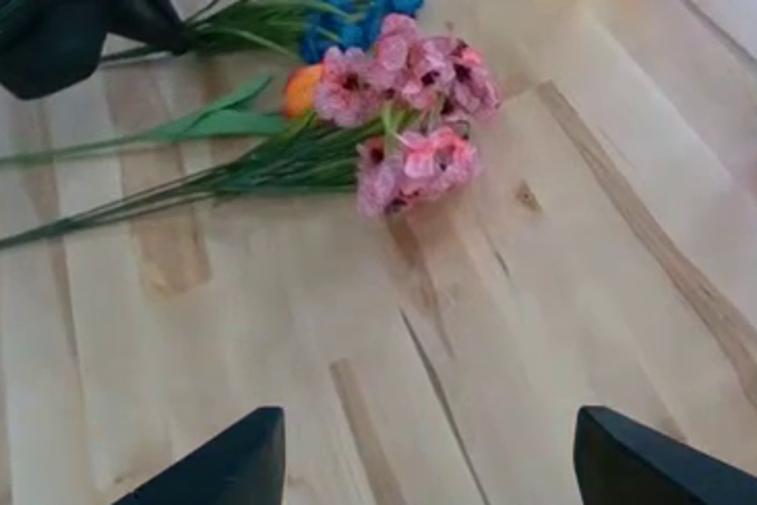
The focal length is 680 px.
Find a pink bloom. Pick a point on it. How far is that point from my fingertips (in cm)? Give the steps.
Where the fingertips would meet: at (448, 441), depth ≈ 10.9 cm
Pink bloom: at (348, 98), depth ≈ 32.1 cm
Forward = object depth − fingertip depth = 32.1 − 10.9 = 21.2 cm
Right of the fingertips ≈ -2.7 cm
Down from the fingertips ≈ -12.7 cm
Total distance = √(forward² + right² + down²) = √(21.2² + (-2.7)² + (-12.7)²) = 24.9 cm
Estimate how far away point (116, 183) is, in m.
0.429
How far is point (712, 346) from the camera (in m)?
0.293
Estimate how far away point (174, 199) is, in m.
0.409
